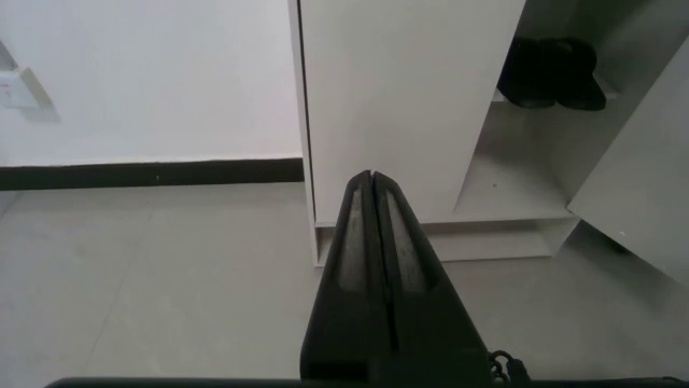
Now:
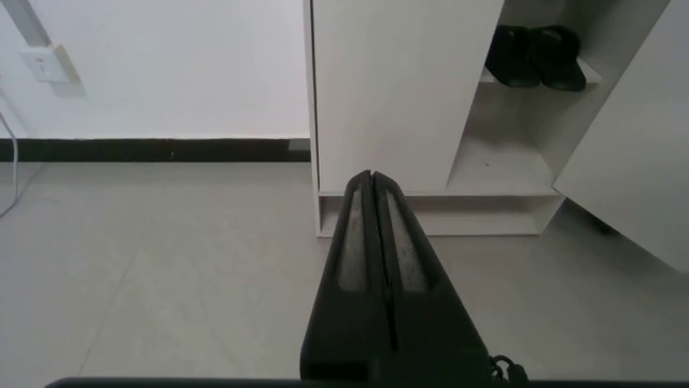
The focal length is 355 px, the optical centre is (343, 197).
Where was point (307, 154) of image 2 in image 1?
[300, 173]
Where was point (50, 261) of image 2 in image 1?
[23, 304]
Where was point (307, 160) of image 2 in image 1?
[300, 179]
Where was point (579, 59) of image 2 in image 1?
[595, 74]
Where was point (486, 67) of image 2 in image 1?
[498, 85]
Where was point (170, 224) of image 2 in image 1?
[156, 257]
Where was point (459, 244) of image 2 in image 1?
[466, 270]
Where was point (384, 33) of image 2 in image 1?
[384, 57]
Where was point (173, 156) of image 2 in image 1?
[159, 180]
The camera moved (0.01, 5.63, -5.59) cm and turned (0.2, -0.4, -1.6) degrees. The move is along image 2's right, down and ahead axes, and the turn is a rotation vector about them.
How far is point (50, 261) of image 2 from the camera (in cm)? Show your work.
Same point in image 1: (23, 304)
Lens distortion: small
With the camera's turn undone = (23, 304) rotated by (-0.2, 0.4, 1.6) degrees = (24, 296)
Shift in y = 296 - 261 = 35 px
Pixels from centre = 296 - 197 = 99 px
Depth = (focal length * move down - pixels from centre * move ahead) / shift = (355 * 5.63 - 99 * (-5.59)) / 35 = (1998.65 - (-553.41)) / 35 = 2552.06 / 35 = 72.9 cm
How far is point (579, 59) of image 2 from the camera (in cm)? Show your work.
Same point in image 1: (595, 74)
Lens distortion: small
With the camera's turn undone = (595, 74) rotated by (-0.2, 0.4, 1.6) degrees = (602, 82)
Shift in x = 602 - 579 = 23 px
Pixels from centre = 602 - 343 = 259 px
Depth = (focal length * move right - pixels from centre * move ahead) / shift = (355 * 0.01 - 259 * (-5.59)) / 23 = (3.55 - (-1447.81)) / 23 = 1451.36 / 23 = 63.1 cm
